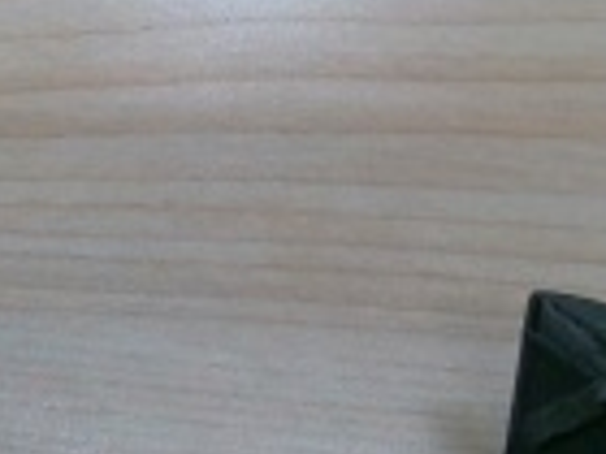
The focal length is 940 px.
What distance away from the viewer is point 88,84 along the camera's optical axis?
0.134 meters

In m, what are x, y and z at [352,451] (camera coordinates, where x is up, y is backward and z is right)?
(-0.026, -0.112, 0.006)

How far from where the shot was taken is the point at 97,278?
11.7 cm

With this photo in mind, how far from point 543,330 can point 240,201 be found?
1.91 inches

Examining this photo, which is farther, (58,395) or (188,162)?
(188,162)

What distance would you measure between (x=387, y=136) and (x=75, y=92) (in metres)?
0.044

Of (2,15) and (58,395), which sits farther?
(2,15)

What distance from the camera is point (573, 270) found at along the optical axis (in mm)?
131

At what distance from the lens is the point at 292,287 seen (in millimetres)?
122

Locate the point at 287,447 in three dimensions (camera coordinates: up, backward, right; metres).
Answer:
(-0.026, -0.111, -0.002)

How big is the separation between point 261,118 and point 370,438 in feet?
0.158

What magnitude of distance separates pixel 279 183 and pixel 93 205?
0.025 meters

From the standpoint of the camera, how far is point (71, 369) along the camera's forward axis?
11.0 cm

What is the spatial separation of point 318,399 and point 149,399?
0.020 meters

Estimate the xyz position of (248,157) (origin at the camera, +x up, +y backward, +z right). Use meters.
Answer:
(0.009, -0.132, -0.008)

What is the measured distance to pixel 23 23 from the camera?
13.8cm

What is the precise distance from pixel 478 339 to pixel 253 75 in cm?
4.9

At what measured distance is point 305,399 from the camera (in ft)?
0.374

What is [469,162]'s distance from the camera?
0.138 metres

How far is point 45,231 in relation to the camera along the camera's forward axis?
0.120 meters
